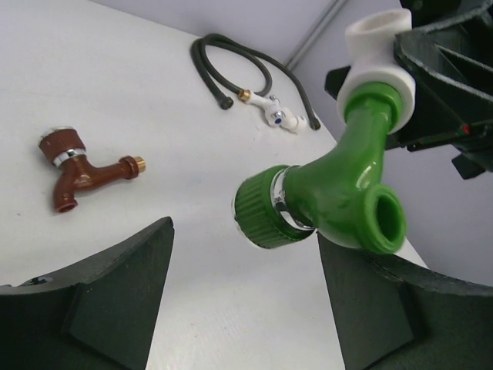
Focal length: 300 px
Which fits the blank to make this false, closer to or farther from: 'the white elbow fitting at column 370, row 36 is ___ the camera than the green faucet at column 334, row 194'?
=> closer to
Cutting away the image from the bottom up, is the green faucet at column 334, row 194 gone before the white elbow fitting at column 370, row 36?
=> yes
If this photo were printed across a two-page spread, which page would the white elbow fitting at column 370, row 36 be on, left or right?
=> right
To tow the green faucet at column 334, row 194 toward the nearer side edge of the picture, do you pull it left?
=> no
With columns numbered from the left edge, is the column shift that would bring the white elbow fitting at column 370, row 36 to the centre negative or positive?
=> negative
